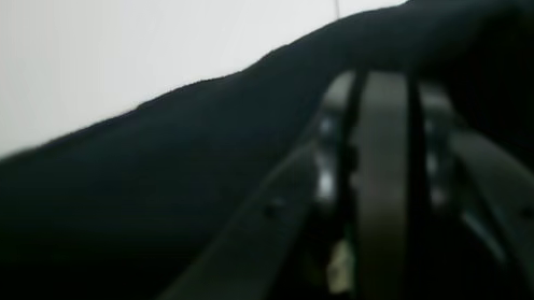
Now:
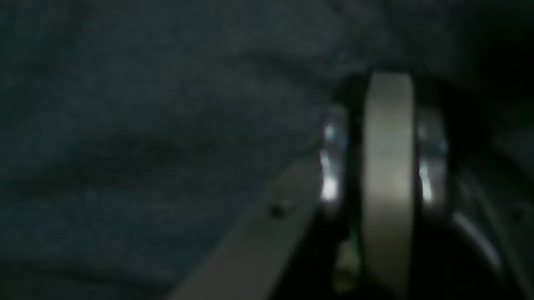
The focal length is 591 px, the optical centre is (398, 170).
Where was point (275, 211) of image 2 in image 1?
on the gripper
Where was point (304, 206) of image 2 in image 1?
on the gripper
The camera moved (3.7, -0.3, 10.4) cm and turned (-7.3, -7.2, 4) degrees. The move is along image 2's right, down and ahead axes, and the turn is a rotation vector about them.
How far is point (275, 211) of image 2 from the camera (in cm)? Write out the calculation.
In image 1: it moves with the camera, so can't triangulate
Estimated depth ≈ 8.7 cm
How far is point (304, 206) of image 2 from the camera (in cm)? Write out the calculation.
In image 1: it moves with the camera, so can't triangulate
Estimated depth ≈ 8.7 cm
